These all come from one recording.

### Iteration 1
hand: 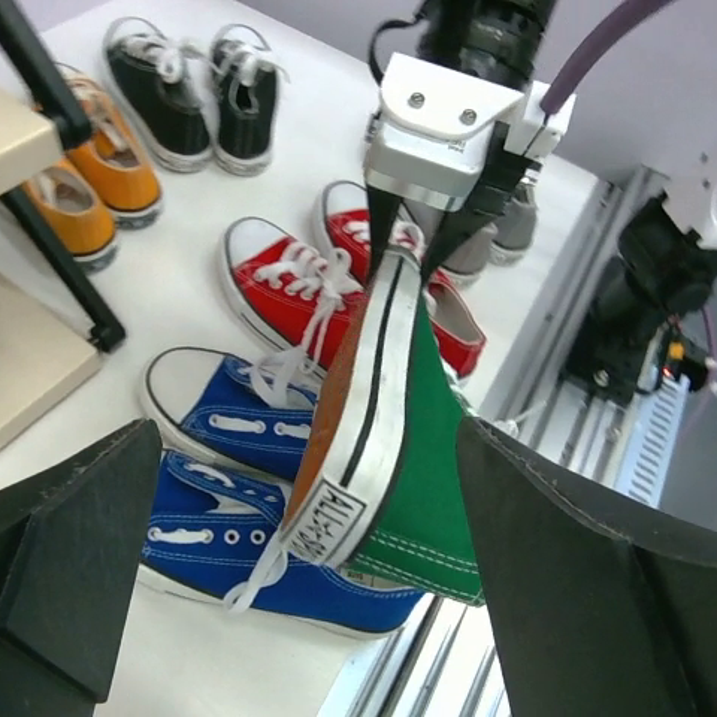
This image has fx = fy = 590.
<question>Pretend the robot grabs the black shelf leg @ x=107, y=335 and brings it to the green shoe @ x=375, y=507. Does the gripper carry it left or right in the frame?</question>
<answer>right</answer>

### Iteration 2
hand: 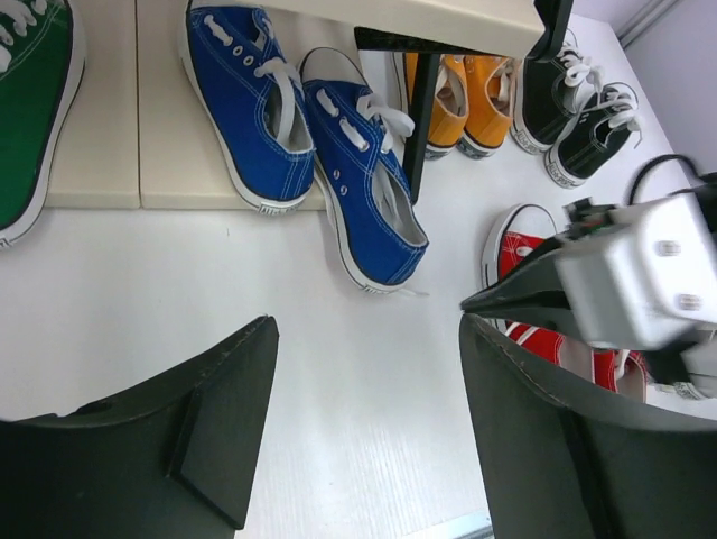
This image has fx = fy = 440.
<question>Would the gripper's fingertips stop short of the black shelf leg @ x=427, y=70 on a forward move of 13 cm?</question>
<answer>yes</answer>
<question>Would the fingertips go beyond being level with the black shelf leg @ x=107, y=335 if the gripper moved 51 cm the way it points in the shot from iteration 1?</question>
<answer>yes</answer>
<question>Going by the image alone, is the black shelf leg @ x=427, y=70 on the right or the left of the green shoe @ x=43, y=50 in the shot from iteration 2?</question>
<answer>right</answer>
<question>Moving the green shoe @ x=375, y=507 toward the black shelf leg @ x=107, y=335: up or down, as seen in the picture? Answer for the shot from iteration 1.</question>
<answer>up</answer>
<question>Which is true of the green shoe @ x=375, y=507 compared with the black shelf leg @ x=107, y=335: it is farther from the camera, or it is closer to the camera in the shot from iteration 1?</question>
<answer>closer</answer>
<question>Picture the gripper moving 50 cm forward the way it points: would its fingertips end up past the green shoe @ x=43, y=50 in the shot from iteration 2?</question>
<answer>yes</answer>
